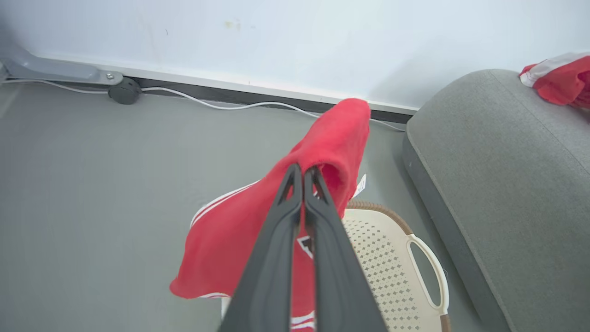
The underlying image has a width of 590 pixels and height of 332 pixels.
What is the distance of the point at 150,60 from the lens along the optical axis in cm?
41.8

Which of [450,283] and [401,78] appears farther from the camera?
[401,78]

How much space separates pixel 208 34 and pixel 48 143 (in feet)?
1.02

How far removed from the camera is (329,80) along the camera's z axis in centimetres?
53.8

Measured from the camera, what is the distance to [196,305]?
11.70 inches

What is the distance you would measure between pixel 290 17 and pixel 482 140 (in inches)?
15.44

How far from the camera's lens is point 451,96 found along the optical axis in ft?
1.43

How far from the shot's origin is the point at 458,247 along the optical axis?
1.344 feet

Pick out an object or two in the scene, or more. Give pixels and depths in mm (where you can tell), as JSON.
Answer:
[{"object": "jersey", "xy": [255, 229]}, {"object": "seat", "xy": [507, 184], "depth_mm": 340}, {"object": "grey metal bracket", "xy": [55, 69], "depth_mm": 356}, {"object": "white cable", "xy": [232, 108]}, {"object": "basket", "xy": [392, 258], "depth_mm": 348}]

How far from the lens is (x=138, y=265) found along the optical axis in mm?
301

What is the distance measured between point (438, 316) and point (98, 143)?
0.56 metres

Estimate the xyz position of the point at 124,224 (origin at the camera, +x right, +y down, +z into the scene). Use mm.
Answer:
(-244, 94, 322)

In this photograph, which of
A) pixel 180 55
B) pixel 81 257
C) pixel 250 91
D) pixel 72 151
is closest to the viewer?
pixel 81 257

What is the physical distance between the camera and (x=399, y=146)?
24.94 inches

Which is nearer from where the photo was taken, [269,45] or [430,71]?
[269,45]

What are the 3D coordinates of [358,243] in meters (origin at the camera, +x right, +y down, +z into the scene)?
(0.112, 0.148, 0.398)

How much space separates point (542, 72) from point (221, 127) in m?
0.57

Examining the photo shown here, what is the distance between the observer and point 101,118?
1.298 ft
